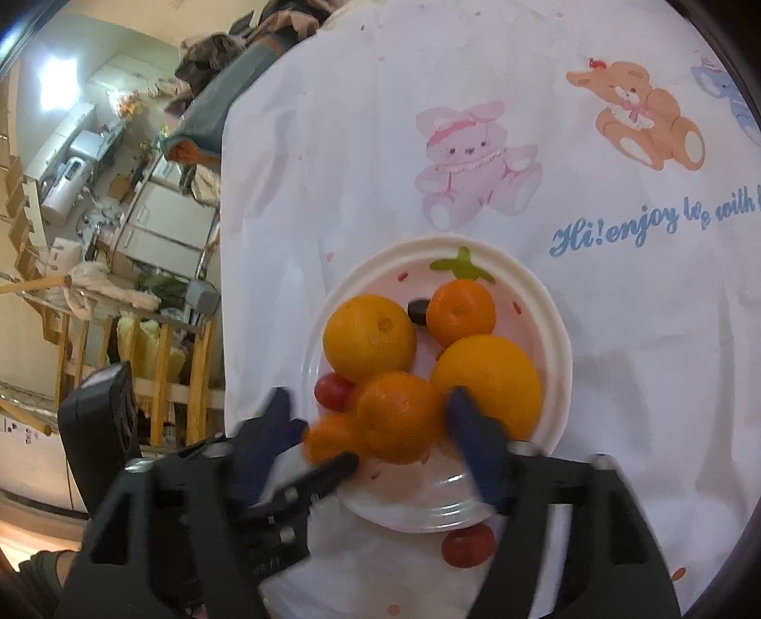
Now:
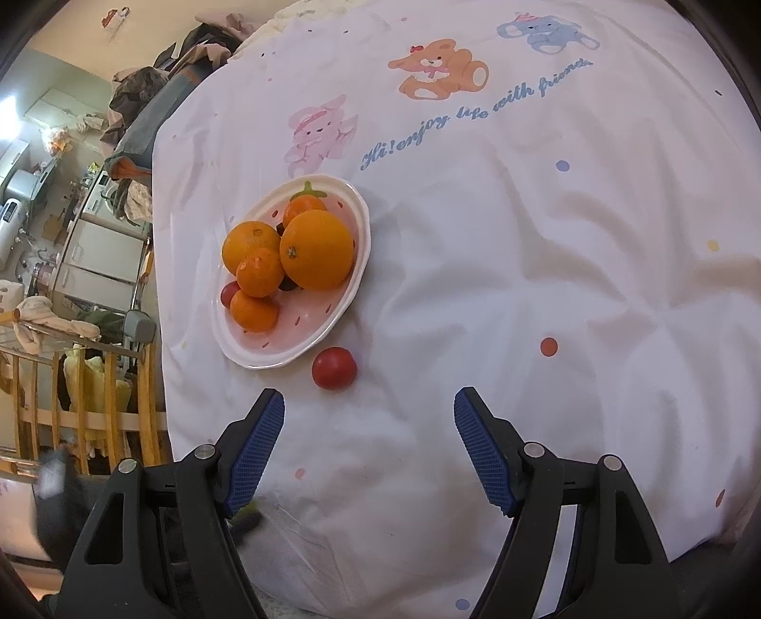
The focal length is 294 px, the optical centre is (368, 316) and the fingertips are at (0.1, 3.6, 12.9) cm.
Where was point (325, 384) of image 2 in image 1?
[456, 563]
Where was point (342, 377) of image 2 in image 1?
[478, 561]
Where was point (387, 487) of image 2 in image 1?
out of view
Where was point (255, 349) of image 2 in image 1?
[360, 478]
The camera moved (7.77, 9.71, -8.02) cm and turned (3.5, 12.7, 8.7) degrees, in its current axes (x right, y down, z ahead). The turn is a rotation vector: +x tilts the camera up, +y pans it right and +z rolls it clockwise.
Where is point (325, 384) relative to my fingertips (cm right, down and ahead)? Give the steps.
Same point in image 1: (456, 563)
Lens distortion: too large to triangulate
Depth by eye ≈ 20.5 cm
Right of the camera ≈ -3.1 cm
Down from the camera ≈ 4.9 cm
From the fingertips = (right, down, depth) - fingertips = (-3.1, 4.9, 20.5) - (0.1, 3.6, 12.9) = (-3.2, 1.3, 7.6) cm
Would the fingertips close on that exact spot? no
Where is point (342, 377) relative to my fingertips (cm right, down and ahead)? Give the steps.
Same point in image 1: (478, 561)
Lens distortion: too large to triangulate
Depth by eye ≈ 20.3 cm
Right of the camera = (x - centre x) · depth / focal length = (342 - 368) · 20.3 / 294 = -1.8 cm
Down from the camera = (y - centre y) · depth / focal length = (377 - 316) · 20.3 / 294 = 4.2 cm
From the fingertips = (right, down, depth) - fingertips = (-1.8, 4.2, 20.3) - (0.1, 3.6, 12.9) = (-1.9, 0.6, 7.4) cm
Would the fingertips close on that exact spot? no
